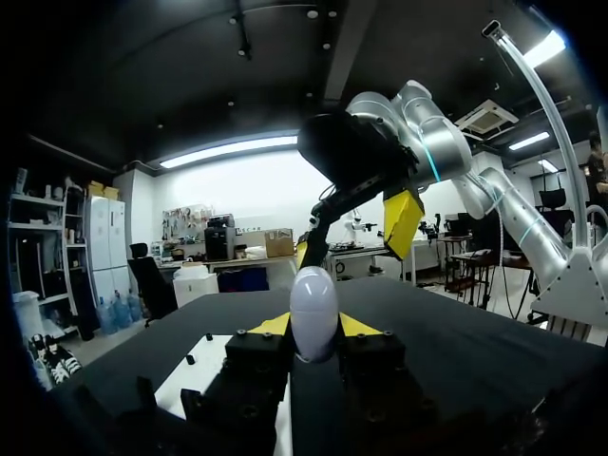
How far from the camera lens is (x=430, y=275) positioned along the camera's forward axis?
3.245 m

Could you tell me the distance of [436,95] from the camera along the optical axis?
2364 millimetres

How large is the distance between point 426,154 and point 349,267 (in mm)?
2896

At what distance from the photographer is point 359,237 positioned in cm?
284.2

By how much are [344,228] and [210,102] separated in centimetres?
304.5

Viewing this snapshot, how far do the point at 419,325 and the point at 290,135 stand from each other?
2.959 meters

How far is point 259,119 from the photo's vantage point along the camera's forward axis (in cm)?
285.9

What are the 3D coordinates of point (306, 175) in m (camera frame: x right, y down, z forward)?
(-0.194, -1.061, 3.198)

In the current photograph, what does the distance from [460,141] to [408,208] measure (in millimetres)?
266

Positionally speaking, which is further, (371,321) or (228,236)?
(228,236)

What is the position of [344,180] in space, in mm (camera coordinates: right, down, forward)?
(29, -64, 211)

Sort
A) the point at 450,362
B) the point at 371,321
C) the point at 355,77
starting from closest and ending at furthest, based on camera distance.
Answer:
the point at 450,362 < the point at 371,321 < the point at 355,77

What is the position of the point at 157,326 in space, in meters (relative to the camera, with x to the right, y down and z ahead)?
(-0.374, 0.202, 0.320)

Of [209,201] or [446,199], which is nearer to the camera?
[209,201]

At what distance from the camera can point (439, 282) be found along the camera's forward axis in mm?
2789

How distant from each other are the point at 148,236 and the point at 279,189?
106.67 inches

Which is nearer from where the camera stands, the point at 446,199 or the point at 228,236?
the point at 228,236

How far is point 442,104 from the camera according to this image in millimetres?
2573

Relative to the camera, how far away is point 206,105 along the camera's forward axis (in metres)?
2.354

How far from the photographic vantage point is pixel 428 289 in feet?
8.502

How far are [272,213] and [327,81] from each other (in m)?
2.177

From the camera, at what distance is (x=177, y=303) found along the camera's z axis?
1.824 m

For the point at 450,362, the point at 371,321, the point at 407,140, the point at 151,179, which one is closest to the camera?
the point at 450,362
